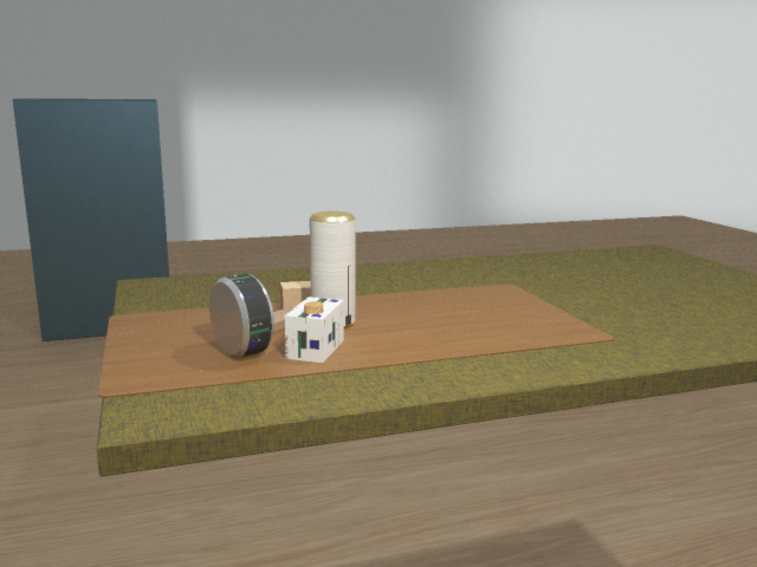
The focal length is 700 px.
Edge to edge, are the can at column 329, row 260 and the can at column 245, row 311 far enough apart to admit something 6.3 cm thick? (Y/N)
Y

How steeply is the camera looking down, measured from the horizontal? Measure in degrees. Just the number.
15

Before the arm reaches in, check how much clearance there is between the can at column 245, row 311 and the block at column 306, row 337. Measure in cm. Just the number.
1.2

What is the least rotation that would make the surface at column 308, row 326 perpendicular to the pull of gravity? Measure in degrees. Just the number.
90

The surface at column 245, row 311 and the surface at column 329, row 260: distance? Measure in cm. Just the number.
13.9

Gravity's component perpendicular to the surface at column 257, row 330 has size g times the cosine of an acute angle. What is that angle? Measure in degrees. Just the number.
85

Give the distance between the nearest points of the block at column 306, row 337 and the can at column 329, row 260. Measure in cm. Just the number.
2.6

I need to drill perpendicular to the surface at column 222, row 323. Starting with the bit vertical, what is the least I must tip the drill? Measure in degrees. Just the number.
90

